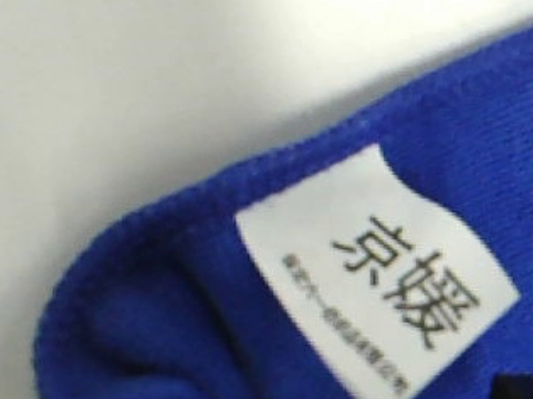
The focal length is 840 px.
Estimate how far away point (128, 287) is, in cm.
10.9
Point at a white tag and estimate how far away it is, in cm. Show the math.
Pixel: (389, 286)
Edge pixels: (299, 182), (452, 359)
Span in the image = sqrt((452 - 299)^2 + (359 - 182)^2) = 234 px
Real span ≈ 3.3 cm
Distance from the camera = focal length * real span / span in the image = 840 * 3.3 / 234 = 11.8 cm
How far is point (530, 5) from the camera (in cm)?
13.2
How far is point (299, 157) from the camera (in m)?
0.117
